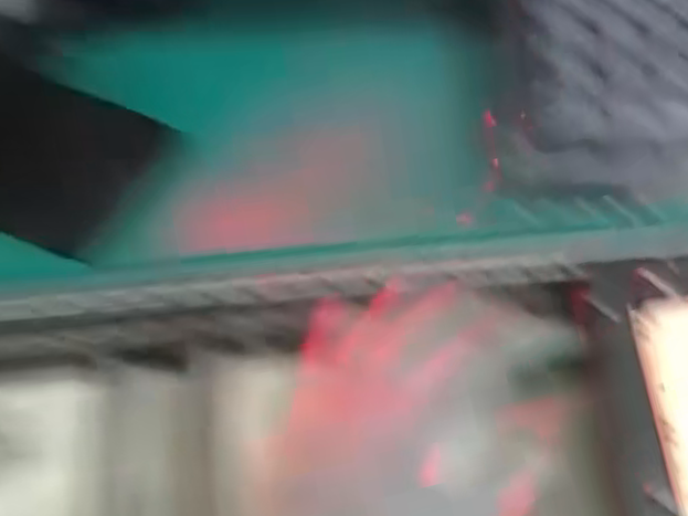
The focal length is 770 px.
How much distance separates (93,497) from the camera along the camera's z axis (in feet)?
1.411

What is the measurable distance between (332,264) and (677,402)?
0.583 feet

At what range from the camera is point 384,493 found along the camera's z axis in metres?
0.418

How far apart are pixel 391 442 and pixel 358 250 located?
0.112 meters

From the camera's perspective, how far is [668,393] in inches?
12.90

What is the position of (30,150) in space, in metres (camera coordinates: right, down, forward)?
(-0.141, -0.048, 0.431)

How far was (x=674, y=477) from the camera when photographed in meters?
0.308

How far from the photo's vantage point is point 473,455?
16.40 inches

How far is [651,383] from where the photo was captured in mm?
331

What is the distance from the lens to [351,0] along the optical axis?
53.7cm

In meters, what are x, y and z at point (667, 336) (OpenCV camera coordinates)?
(0.154, 0.037, 0.343)

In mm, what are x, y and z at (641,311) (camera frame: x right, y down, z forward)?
(143, 25, 350)

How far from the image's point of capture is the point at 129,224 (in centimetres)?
43.3

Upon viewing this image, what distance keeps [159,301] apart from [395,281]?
112 mm

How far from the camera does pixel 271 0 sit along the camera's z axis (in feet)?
1.761
